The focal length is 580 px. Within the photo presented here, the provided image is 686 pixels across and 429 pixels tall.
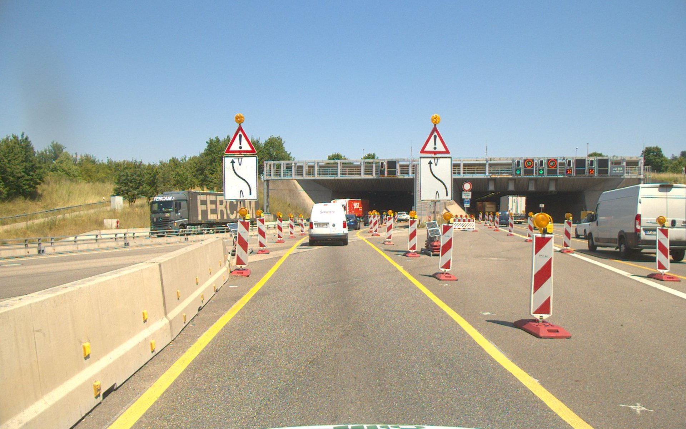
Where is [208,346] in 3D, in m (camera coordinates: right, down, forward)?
(-1.62, 1.50, 6.69)

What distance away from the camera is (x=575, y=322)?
8296 millimetres

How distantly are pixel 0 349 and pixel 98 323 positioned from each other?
1465mm

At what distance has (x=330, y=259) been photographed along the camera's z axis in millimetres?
18677

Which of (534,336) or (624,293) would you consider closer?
(534,336)

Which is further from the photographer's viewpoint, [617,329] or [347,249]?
[347,249]

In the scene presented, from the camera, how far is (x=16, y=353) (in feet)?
11.4

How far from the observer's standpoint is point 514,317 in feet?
28.8

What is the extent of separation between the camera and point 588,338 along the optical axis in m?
7.41

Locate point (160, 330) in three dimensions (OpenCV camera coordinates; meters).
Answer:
(-2.05, 1.25, 6.30)

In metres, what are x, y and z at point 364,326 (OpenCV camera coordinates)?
(0.21, 1.51, 7.96)

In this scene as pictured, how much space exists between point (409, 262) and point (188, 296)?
1078cm

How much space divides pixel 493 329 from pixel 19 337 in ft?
19.2

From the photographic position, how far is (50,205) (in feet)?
249

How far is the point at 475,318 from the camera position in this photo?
8.68m

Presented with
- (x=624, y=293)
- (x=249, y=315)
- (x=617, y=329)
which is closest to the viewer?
(x=617, y=329)

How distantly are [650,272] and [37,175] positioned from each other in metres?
74.3

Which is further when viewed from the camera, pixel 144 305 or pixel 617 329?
pixel 617 329

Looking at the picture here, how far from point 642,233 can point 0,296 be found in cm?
1837

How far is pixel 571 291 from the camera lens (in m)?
11.9

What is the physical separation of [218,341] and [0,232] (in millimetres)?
51773

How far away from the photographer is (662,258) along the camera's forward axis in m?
14.7

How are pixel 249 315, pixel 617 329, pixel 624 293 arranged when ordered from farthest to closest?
1. pixel 624 293
2. pixel 249 315
3. pixel 617 329
